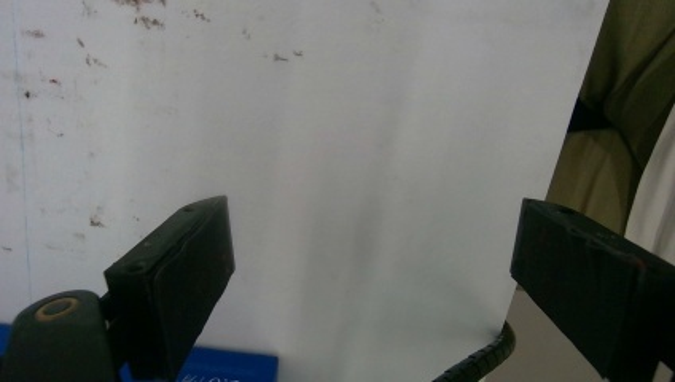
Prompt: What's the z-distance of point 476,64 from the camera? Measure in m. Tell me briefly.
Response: About 0.181 m.

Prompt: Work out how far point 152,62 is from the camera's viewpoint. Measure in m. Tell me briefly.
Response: The camera is 0.181 m from point 152,62.

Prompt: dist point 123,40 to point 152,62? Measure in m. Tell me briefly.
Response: 0.018 m or so.

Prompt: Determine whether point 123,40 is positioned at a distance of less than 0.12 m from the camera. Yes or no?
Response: No.

